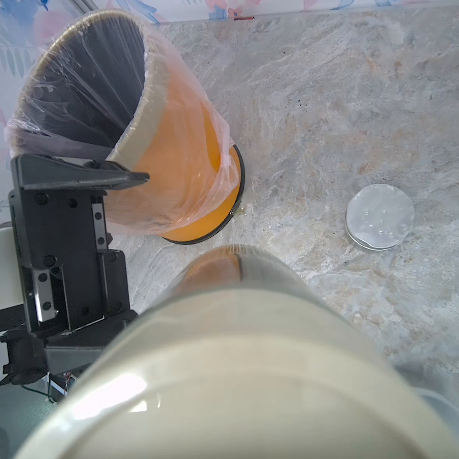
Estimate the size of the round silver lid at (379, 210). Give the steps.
True size ≈ 8.5 cm
Edges: (379, 183), (379, 250)
Size in pixels = 250 - 183 = 67 px
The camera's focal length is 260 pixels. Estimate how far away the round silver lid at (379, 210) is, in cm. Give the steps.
Depth = focal length * true size / size in pixels = 260 * 8.5 / 67 = 33.0 cm
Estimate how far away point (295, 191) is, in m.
0.470
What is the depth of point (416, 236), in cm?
39.1
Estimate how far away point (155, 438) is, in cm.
6.4
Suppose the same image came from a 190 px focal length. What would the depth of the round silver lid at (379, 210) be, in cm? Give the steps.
Depth = focal length * true size / size in pixels = 190 * 8.5 / 67 = 24.1 cm
